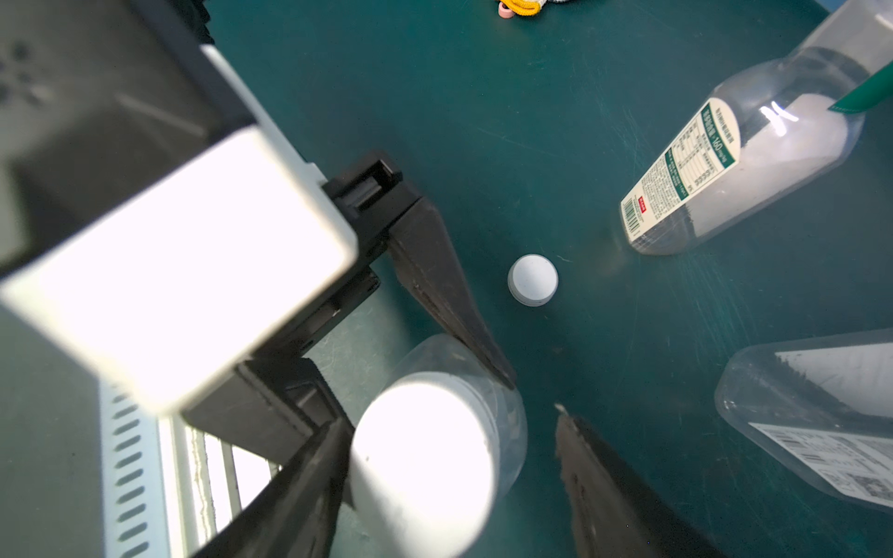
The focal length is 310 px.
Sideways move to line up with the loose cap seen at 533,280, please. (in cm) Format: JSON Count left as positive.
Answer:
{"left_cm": -7.1}
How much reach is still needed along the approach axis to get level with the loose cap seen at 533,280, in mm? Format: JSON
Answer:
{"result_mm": 169}
